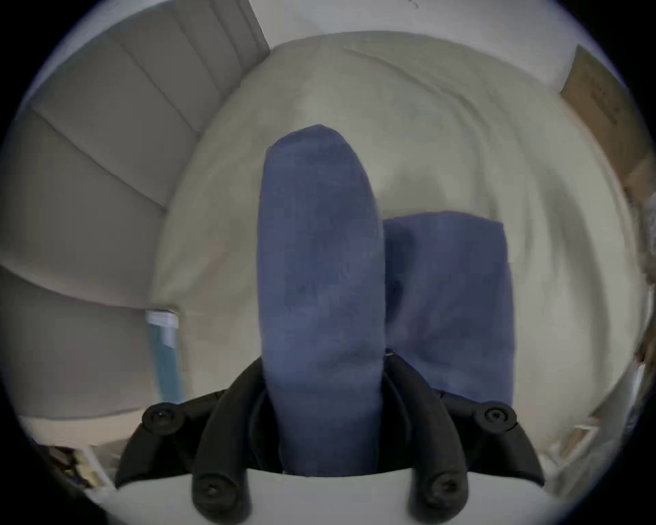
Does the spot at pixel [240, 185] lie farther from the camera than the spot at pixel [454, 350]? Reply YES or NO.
YES

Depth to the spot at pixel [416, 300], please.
5.5 inches

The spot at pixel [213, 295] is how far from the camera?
7.1 inches

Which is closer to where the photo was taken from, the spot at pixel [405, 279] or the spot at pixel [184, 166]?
The spot at pixel [405, 279]

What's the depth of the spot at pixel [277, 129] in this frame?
9.0 inches

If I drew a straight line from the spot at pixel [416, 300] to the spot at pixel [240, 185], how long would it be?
9.0 inches

